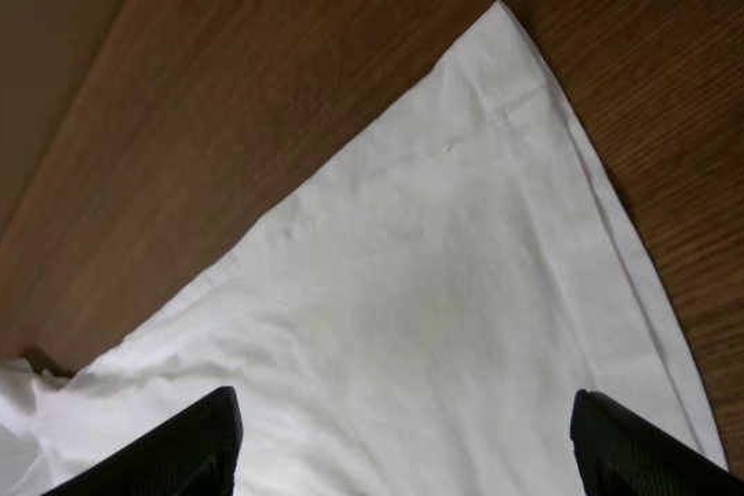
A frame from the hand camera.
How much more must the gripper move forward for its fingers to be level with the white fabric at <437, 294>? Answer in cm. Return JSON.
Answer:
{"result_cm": 10.8}
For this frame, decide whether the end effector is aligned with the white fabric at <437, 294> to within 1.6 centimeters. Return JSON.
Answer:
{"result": false}
